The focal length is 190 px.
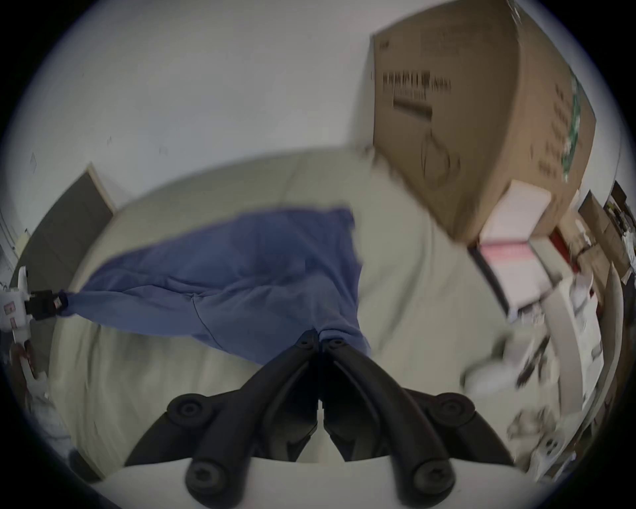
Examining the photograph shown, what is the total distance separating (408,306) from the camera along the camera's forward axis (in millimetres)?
224

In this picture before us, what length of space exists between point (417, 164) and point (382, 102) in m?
0.300

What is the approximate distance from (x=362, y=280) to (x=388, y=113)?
0.535 metres

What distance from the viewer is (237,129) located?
586 mm

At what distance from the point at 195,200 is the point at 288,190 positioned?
0.297 m

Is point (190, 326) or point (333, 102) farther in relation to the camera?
point (333, 102)

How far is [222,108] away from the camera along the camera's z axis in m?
0.506

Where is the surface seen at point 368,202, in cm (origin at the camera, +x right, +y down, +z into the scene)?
(10.6, -10.9, 37.8)

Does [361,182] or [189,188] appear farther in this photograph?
[189,188]

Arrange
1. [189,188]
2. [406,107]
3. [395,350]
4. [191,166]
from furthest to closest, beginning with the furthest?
[191,166], [189,188], [406,107], [395,350]

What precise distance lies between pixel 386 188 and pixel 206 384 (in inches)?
19.97

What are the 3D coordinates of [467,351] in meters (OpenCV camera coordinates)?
(0.194, 0.125, 0.171)

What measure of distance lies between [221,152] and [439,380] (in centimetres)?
92.8

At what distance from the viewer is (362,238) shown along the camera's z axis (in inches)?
12.22

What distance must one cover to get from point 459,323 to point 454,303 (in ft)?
0.101

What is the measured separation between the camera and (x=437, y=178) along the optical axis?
0.314m

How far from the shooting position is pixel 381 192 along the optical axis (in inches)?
15.95

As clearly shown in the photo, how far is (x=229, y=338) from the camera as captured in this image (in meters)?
0.191

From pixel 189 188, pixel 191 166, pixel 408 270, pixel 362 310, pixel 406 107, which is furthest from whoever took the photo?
pixel 191 166

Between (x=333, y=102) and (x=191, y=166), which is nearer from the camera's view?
(x=333, y=102)

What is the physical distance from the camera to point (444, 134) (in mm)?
254

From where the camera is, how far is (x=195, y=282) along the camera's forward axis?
9.49 inches

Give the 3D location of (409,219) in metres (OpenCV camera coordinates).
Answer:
(0.180, -0.069, 0.339)
